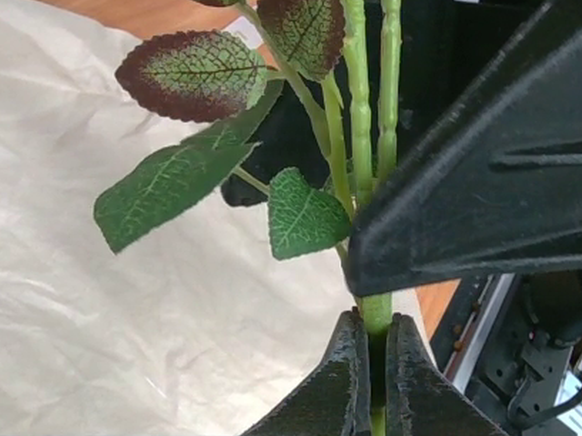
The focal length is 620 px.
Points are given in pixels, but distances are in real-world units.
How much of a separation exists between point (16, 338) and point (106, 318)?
41 millimetres

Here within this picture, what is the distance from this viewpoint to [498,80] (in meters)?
0.115

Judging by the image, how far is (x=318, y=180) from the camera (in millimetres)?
170

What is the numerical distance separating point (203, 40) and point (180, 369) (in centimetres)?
24.0

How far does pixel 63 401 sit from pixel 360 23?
0.827 ft

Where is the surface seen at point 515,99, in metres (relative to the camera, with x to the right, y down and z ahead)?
(0.043, -0.023, 0.114)

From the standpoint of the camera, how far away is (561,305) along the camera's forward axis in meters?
0.447

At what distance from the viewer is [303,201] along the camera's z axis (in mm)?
124

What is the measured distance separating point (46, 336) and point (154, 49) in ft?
0.736

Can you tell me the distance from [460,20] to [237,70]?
8.4cm

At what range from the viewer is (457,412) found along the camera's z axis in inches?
3.31

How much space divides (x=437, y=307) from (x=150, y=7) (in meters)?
0.294

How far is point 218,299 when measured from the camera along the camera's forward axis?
1.191 ft

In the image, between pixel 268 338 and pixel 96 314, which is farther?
pixel 268 338

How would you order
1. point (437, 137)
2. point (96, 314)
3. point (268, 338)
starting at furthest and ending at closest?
point (268, 338)
point (96, 314)
point (437, 137)

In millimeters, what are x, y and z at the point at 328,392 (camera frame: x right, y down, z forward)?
(6, 27, 94)

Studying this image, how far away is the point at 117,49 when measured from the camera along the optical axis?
0.392 metres

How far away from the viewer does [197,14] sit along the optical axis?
0.473 m

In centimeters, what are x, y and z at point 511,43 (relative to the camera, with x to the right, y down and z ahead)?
(4.4, -3.5, 11.9)

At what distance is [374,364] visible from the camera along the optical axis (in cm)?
11.9

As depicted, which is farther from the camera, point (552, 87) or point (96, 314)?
point (96, 314)

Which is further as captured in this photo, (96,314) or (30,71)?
(30,71)

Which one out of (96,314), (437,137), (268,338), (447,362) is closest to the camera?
(437,137)
